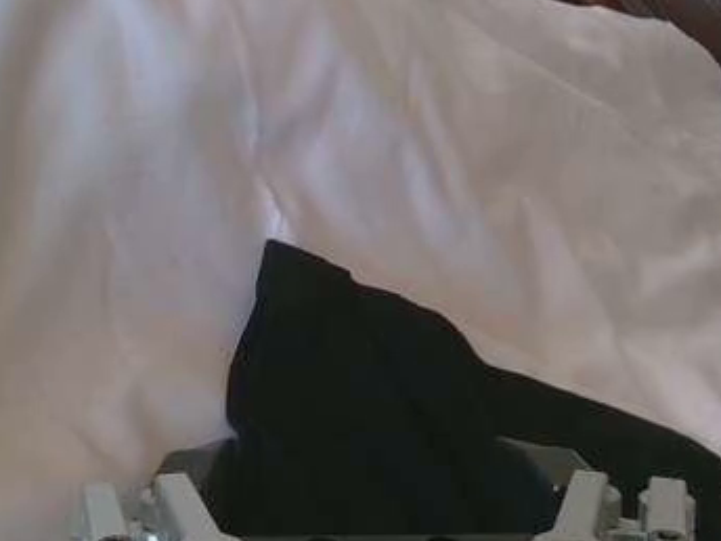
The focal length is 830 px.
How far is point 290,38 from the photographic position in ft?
0.94

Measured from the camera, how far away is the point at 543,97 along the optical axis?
1.726 feet

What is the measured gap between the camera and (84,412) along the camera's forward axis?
19.1cm

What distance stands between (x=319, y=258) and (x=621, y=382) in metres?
0.18

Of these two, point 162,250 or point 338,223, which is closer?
point 162,250

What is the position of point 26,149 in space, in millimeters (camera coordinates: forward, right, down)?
(200, -83, -30)

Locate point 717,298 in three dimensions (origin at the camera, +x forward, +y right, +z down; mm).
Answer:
(606, 257, 20)

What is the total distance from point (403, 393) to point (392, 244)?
7.1cm

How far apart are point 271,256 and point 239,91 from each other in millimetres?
54

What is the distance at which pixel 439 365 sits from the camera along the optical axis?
0.906 feet

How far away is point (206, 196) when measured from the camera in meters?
0.25

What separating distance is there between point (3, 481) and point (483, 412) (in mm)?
160

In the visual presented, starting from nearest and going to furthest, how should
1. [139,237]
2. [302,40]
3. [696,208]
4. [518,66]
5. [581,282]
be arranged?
[139,237]
[302,40]
[581,282]
[518,66]
[696,208]

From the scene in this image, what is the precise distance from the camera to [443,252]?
341 millimetres

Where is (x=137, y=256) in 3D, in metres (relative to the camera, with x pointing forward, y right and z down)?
(0.227, -0.062, -0.004)

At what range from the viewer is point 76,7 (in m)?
0.22

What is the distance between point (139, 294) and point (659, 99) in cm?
74.4

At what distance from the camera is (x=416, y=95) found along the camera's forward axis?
0.36m

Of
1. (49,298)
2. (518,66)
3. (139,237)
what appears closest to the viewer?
(49,298)

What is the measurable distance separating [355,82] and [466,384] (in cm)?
12.1

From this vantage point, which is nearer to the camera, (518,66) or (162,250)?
(162,250)

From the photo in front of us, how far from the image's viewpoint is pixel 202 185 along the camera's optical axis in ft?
0.82
